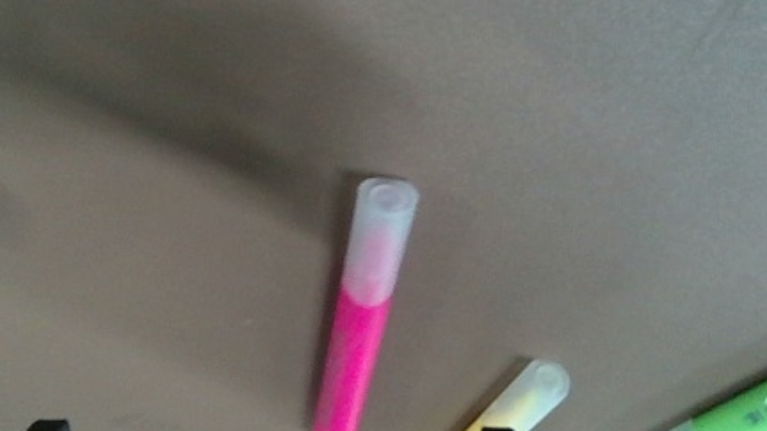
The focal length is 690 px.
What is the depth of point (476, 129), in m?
0.169
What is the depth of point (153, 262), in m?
0.201
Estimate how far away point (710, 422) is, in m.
0.250
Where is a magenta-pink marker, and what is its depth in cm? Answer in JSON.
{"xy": [387, 200], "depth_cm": 17.7}
